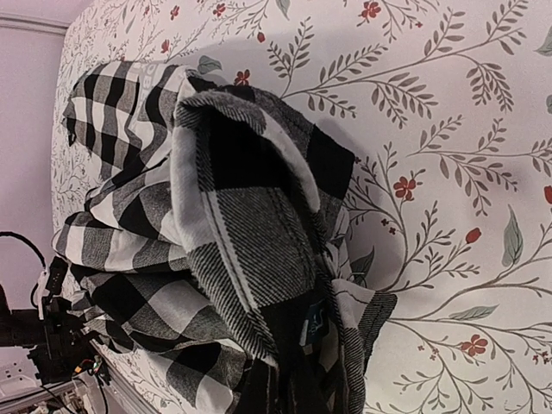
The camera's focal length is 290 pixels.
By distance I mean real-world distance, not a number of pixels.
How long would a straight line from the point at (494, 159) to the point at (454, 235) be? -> It's about 5 centimetres.
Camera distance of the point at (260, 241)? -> It's roughly 9 centimetres from the lens.
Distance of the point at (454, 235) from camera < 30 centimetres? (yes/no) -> Yes.
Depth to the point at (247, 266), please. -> Its depth is about 8 centimetres.
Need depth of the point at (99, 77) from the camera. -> The point at (99, 77) sits about 32 centimetres away.
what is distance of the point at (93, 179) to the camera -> Depth: 39 centimetres.
